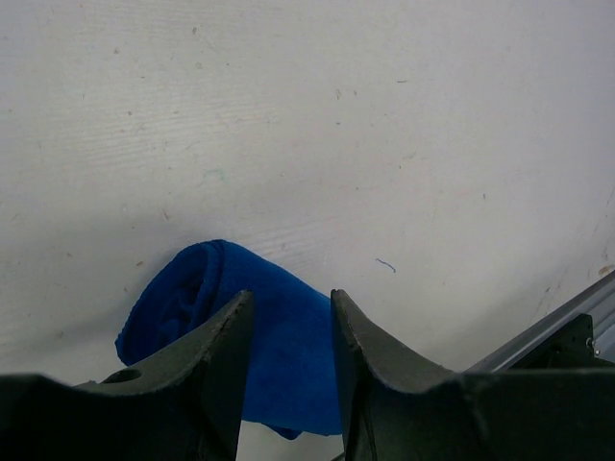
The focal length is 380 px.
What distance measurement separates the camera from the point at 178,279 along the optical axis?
7.70 inches

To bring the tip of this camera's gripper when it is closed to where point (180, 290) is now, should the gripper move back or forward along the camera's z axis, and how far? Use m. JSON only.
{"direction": "forward", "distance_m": 0.044}

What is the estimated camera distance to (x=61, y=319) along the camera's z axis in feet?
0.61

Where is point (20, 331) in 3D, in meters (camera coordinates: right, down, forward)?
(-0.142, 0.048, 0.179)

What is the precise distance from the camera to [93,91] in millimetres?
187

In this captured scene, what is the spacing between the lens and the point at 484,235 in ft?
1.19

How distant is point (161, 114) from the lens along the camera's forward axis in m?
0.20

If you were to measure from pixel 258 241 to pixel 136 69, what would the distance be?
0.384 ft

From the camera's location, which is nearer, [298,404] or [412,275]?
[298,404]

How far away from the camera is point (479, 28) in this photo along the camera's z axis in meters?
0.34

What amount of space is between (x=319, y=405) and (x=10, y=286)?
16.5 centimetres

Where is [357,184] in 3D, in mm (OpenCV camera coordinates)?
(33, -36, 278)

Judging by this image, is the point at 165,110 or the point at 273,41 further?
the point at 273,41

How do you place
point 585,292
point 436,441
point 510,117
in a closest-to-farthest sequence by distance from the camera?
point 436,441 < point 510,117 < point 585,292

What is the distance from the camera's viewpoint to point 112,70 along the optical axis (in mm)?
190

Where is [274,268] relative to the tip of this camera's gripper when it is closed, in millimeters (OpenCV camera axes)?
(-13, -5, 57)

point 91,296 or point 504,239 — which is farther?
point 504,239

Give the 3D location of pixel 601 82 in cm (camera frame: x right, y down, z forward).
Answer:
(35.8, -18.9, 46.2)

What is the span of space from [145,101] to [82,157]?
0.145 feet

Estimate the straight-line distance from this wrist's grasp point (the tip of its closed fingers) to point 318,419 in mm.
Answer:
98

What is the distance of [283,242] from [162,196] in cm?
8.1

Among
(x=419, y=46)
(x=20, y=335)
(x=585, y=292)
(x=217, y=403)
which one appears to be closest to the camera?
(x=217, y=403)

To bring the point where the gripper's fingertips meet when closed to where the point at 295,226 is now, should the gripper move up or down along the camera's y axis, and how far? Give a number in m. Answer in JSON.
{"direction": "up", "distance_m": 0.029}

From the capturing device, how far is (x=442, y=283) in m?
0.34

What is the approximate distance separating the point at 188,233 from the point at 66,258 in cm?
6.1

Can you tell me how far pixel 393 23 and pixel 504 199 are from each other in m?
0.20

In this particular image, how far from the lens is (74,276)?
0.19 metres
